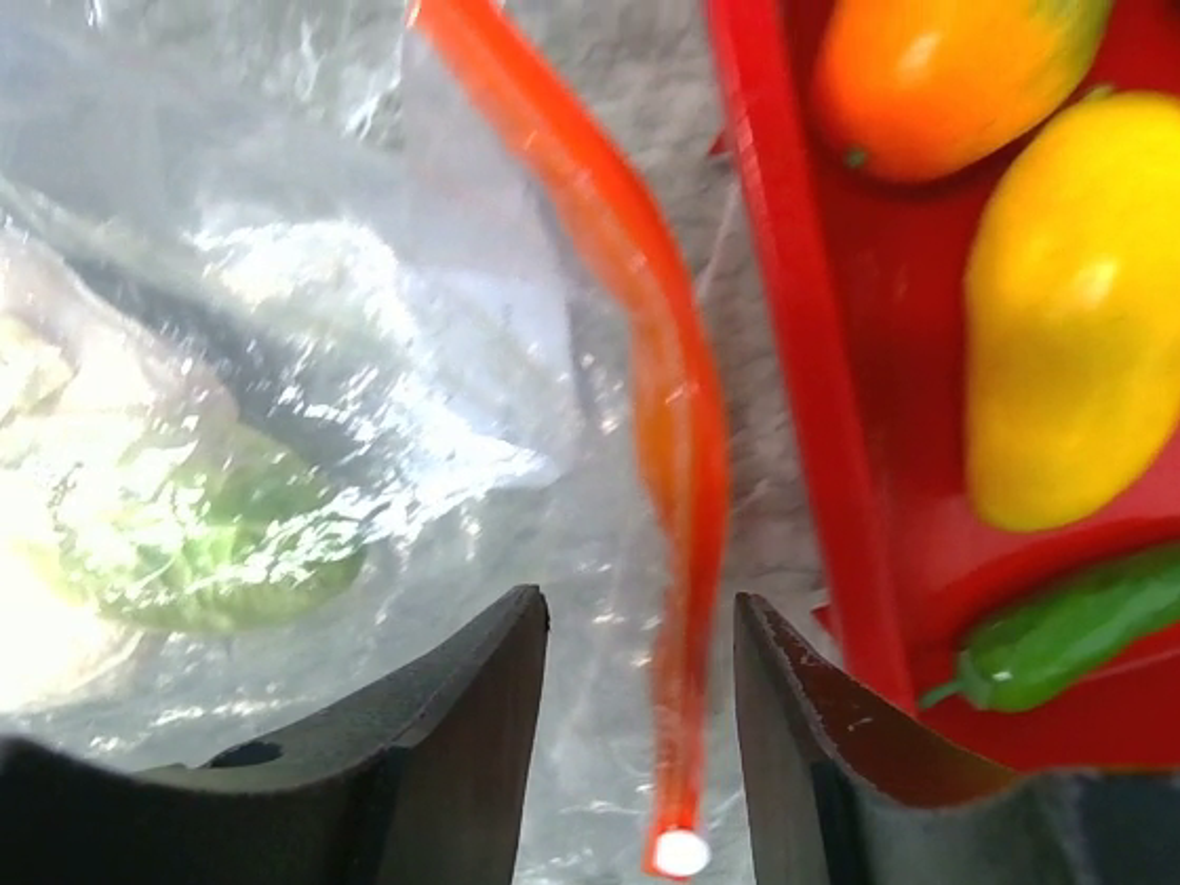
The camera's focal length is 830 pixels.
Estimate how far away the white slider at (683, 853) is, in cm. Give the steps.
Real size ~ 1.5 cm
Opposite edges: (656, 853), (709, 853)
Apparent size = 709 - 656 = 53 px
Depth = focal length * real size / apparent size = 830 * 1.5 / 53 = 23.5 cm
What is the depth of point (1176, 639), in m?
0.286
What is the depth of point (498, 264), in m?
0.246
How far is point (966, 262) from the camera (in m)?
0.256
